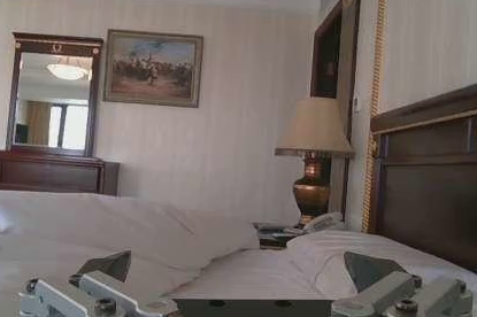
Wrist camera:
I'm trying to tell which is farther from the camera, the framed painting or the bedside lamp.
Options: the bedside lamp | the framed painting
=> the framed painting
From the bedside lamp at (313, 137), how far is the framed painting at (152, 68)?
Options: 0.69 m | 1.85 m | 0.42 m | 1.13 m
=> 1.85 m
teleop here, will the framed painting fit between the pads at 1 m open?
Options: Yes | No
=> Yes
